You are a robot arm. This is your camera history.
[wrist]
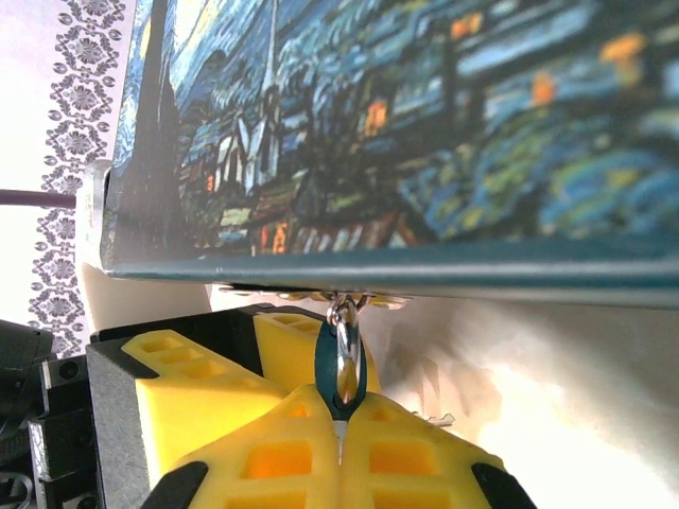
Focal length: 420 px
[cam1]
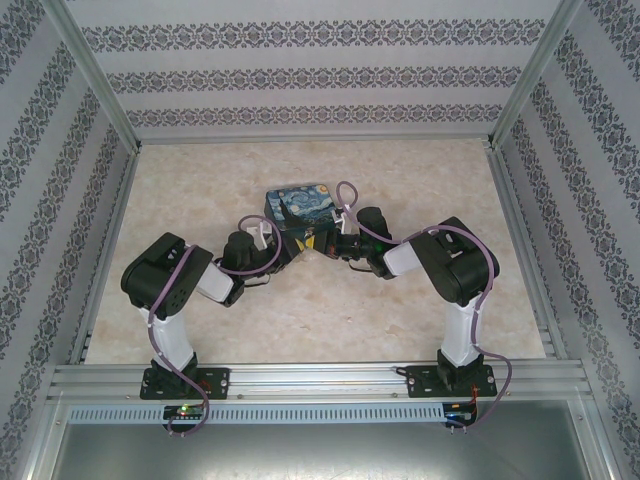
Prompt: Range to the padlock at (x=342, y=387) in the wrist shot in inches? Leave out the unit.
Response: 3.5

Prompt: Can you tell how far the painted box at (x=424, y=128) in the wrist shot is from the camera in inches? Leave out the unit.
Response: 1.8

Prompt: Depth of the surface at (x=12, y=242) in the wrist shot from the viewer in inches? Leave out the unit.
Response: 22.1

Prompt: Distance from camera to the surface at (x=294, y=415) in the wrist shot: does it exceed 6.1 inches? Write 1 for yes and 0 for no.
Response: 0

